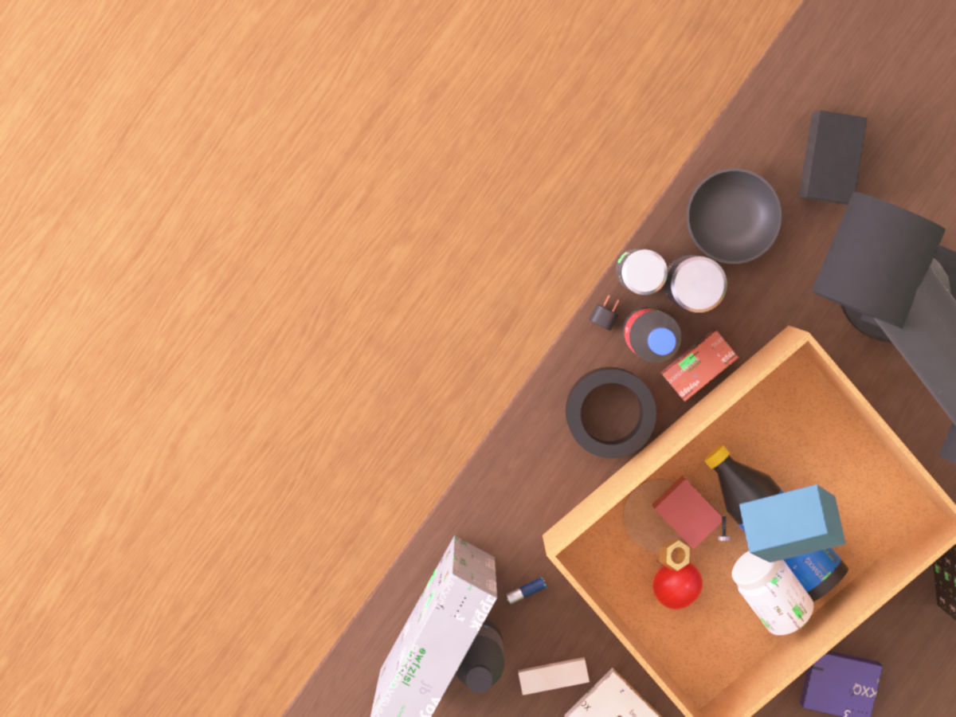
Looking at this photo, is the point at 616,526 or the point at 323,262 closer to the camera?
the point at 616,526

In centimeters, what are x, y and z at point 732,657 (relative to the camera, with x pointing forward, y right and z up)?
(282.4, 31.7, -37.2)

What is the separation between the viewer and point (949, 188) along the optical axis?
109.91 inches

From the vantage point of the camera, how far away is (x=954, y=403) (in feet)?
7.79

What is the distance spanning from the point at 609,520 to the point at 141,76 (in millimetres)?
1140

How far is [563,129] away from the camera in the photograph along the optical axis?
3.48 meters

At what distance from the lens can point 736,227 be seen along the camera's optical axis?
2.79m

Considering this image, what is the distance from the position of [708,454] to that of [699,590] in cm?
17.0

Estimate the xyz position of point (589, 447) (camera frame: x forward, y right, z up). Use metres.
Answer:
(2.762, 0.135, -0.108)

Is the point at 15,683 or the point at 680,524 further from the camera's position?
the point at 15,683

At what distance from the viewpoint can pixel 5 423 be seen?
350.8cm

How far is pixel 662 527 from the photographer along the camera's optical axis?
281.0 cm

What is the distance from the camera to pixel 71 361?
350.2 cm

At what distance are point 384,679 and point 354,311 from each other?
3.134 ft

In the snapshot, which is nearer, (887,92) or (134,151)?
(887,92)

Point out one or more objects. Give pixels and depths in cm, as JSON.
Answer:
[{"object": "jar", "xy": [773, 593], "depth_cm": 269.6}, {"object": "block", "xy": [792, 523], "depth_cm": 260.5}]

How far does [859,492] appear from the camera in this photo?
281.2 centimetres

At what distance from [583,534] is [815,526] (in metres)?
0.34
